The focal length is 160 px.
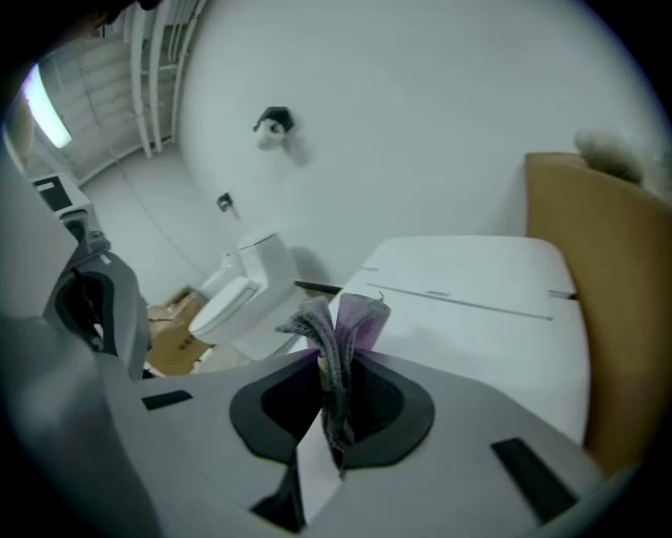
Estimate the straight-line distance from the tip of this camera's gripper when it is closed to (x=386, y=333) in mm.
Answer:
136

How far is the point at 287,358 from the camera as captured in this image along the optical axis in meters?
0.084

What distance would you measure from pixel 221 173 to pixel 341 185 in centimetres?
126.2

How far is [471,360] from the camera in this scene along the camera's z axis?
129 mm

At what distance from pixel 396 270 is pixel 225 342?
0.926 metres

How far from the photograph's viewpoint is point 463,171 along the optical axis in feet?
1.105

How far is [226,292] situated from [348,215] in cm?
81.1

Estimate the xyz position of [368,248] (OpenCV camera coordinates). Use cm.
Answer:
(14.8, -10.3, 74.0)

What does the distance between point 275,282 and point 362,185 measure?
64.6 cm

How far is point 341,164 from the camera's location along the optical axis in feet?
1.782

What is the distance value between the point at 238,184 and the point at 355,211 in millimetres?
1022

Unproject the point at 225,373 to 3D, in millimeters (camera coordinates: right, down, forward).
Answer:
(-56, 51, 61)

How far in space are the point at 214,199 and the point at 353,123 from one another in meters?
1.894

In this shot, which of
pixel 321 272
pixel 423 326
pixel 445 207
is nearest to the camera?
pixel 423 326

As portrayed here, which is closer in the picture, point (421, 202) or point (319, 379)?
point (319, 379)

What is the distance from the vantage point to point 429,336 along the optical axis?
0.584 ft

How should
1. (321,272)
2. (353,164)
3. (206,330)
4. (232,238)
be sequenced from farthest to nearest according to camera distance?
(232,238) → (321,272) → (206,330) → (353,164)

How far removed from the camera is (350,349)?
0.090 m

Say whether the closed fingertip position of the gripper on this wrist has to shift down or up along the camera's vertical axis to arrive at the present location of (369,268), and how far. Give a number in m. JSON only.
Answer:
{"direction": "up", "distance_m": 0.057}

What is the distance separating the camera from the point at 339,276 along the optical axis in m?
1.013

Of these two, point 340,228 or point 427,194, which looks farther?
point 340,228

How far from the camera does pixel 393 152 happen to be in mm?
421

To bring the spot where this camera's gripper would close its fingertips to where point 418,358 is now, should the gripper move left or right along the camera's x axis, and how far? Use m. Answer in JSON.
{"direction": "right", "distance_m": 0.105}

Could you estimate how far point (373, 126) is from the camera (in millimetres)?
396

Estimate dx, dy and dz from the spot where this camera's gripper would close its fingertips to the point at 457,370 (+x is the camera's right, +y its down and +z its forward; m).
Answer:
(0.138, 0.056, 0.024)

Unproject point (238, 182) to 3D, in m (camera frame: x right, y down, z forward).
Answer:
(-0.751, -0.676, 1.015)

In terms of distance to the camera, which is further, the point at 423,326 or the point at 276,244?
the point at 276,244
